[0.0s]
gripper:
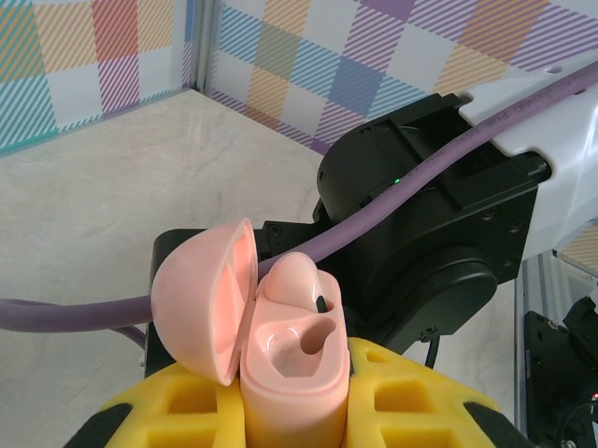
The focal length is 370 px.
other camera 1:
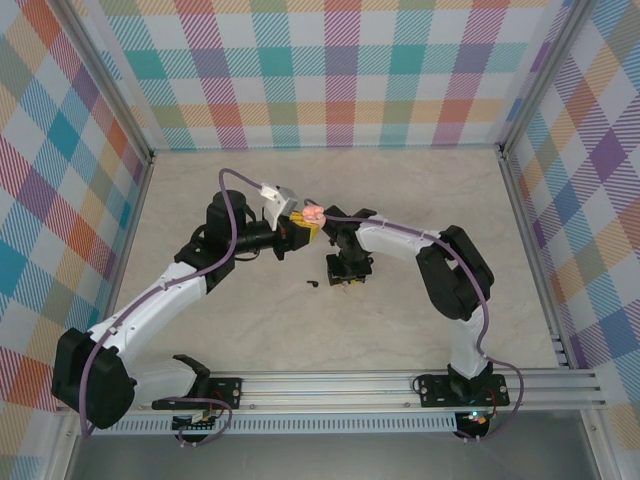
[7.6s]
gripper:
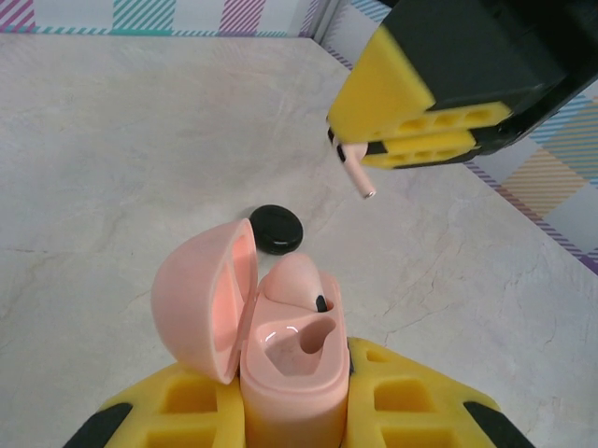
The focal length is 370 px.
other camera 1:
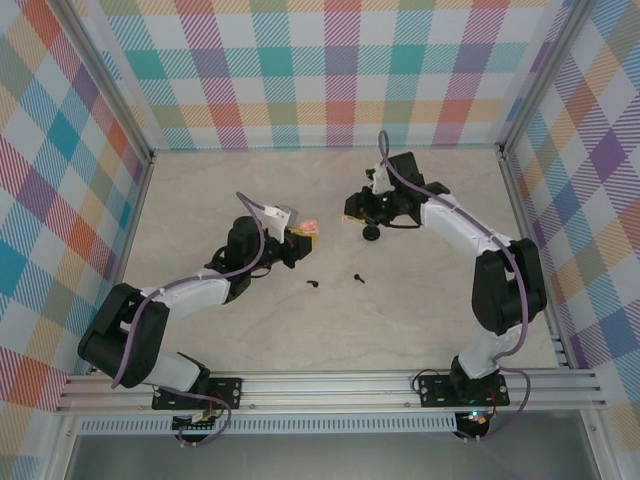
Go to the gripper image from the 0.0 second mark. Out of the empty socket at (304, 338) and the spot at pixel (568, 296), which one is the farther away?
the spot at pixel (568, 296)
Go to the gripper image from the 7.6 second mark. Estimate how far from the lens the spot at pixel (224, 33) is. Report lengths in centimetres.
60.1 centimeters
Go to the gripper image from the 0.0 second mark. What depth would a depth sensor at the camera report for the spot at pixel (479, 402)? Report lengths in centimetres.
6.0 centimeters
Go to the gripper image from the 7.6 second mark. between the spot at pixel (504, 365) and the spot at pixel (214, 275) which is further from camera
the spot at pixel (504, 365)
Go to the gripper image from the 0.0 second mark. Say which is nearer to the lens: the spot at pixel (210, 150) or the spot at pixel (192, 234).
the spot at pixel (192, 234)
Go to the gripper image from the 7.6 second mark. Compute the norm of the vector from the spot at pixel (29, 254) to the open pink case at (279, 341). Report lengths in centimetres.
23.3 centimeters
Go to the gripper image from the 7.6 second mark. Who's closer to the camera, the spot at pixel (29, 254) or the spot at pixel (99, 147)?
the spot at pixel (29, 254)
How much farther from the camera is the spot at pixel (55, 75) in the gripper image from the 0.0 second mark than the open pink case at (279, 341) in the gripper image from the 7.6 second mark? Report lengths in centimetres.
46.1 centimeters
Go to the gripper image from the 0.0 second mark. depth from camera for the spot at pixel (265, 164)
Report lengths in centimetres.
64.0 centimeters
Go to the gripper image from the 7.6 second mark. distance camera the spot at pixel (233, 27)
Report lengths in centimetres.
60.6 centimeters
